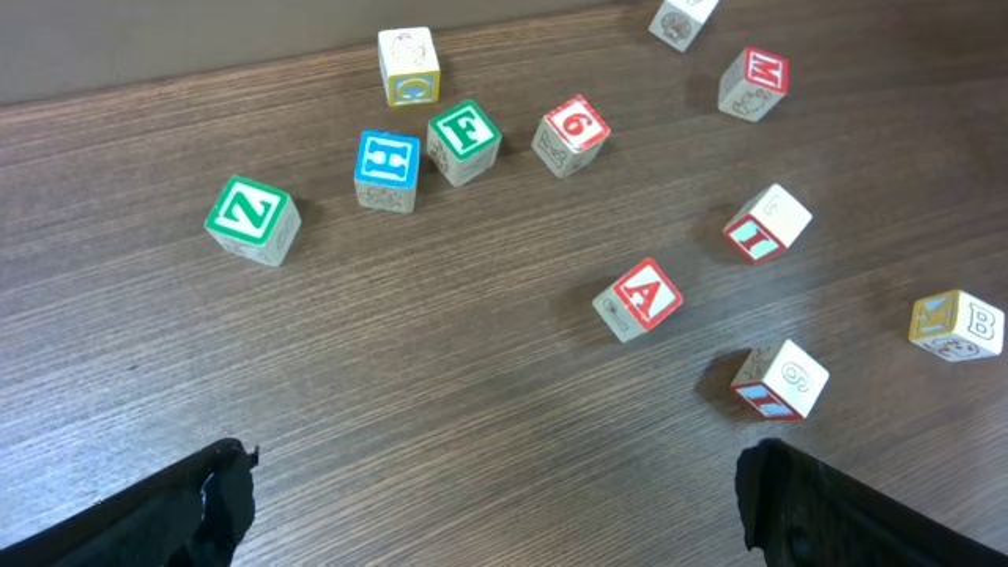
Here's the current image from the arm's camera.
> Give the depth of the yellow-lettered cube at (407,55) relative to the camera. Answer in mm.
About 286 millimeters.
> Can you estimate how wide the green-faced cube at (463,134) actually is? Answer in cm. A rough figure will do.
Around 4 centimeters across.
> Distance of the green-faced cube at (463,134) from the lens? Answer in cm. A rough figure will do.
About 27 centimeters from the camera.
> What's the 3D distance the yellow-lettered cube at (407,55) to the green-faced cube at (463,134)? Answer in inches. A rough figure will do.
That's roughly 2 inches.
